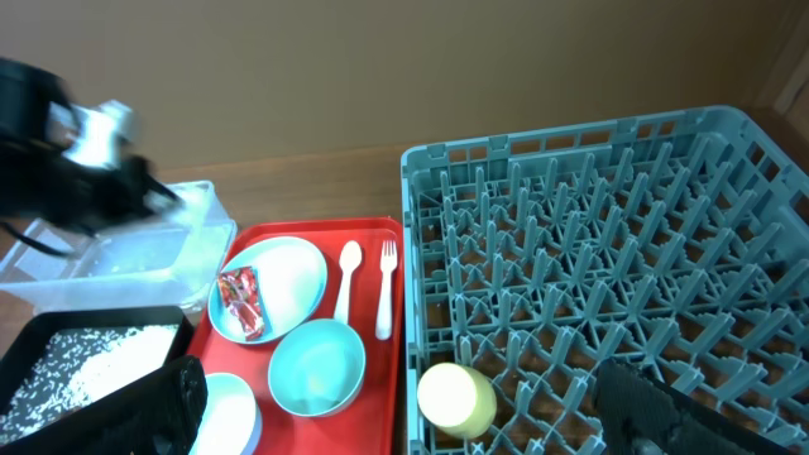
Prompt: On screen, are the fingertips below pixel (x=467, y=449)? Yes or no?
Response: no

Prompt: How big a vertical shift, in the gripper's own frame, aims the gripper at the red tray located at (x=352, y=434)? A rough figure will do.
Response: 13 inches down

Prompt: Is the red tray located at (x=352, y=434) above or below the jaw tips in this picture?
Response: below

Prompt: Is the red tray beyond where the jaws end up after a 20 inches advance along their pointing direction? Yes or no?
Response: no

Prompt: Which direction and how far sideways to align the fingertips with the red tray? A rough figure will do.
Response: 2 inches left

